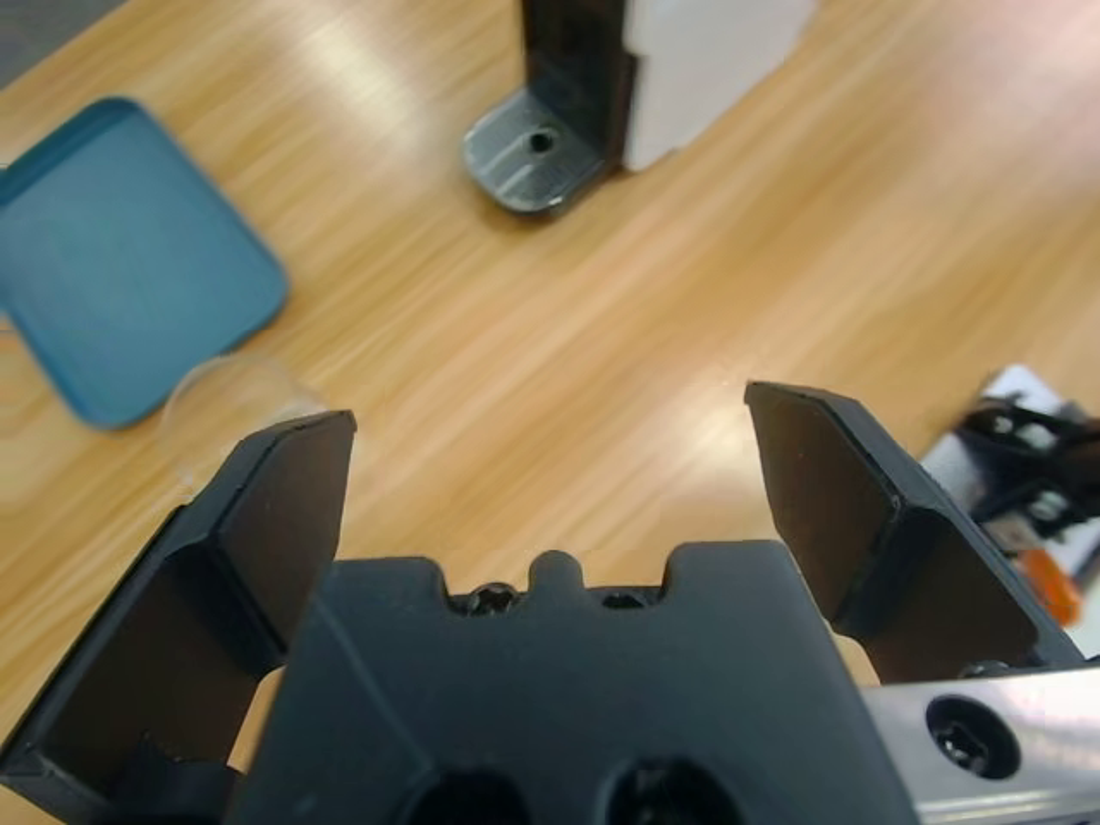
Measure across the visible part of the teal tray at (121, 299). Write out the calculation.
Actual span ≈ 16.7 cm
Edge pixels: (21, 331), (213, 186)
Apparent span = √((213 − 21)² + (331 − 186)²) = 241 px
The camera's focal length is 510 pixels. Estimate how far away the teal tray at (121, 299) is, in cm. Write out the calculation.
Depth = focal length × actual span ÷ apparent span = 510 × 16.7 ÷ 241 = 35.3 cm
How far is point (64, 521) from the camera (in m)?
0.32
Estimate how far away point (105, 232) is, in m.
0.36
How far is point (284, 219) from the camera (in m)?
0.36
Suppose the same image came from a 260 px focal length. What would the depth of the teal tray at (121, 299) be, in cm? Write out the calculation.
Depth = focal length × actual span ÷ apparent span = 260 × 16.7 ÷ 241 = 18.0 cm
